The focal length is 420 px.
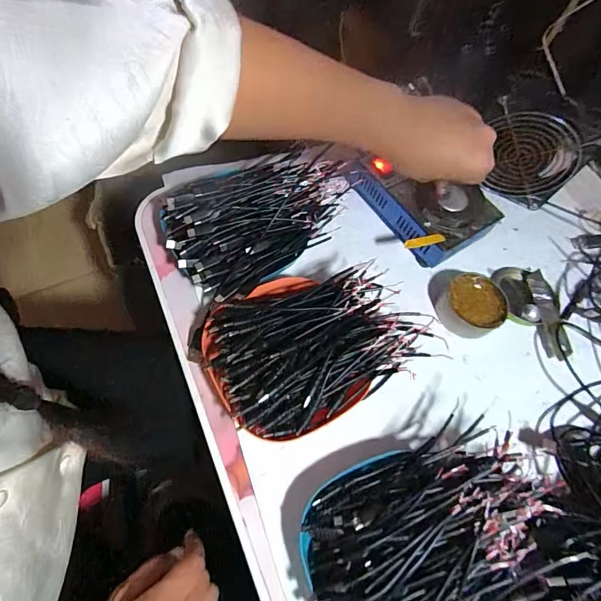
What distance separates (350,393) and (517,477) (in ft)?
0.448

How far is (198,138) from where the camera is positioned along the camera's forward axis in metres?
0.286

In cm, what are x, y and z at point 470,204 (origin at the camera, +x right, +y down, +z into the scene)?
(17.5, -10.1, 44.6)

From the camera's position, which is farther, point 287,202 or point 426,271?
point 426,271

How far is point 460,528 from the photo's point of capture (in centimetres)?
31.7

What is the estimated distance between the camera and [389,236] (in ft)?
1.605

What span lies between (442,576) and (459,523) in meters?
0.037

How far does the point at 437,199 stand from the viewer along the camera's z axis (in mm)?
449

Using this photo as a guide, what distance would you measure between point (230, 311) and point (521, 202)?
1.298 ft

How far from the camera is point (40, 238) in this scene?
3.188 feet

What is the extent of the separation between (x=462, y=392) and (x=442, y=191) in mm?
206

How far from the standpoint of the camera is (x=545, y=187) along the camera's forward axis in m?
0.507

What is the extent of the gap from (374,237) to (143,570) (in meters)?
0.393

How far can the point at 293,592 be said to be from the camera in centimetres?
32.3

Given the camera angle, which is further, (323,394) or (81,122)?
(323,394)

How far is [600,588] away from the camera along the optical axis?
12.36 inches

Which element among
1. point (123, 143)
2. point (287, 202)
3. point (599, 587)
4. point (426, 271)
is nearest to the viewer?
point (123, 143)

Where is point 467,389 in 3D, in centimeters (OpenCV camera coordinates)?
(16.1, 8.5, 42.3)

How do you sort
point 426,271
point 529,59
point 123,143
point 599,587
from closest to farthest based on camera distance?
point 123,143
point 599,587
point 426,271
point 529,59

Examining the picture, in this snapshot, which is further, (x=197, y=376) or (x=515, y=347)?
(x=515, y=347)

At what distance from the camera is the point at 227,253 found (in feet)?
1.293

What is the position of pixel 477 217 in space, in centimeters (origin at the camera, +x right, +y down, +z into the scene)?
(18.4, -8.7, 45.0)

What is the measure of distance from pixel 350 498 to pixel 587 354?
0.405 m
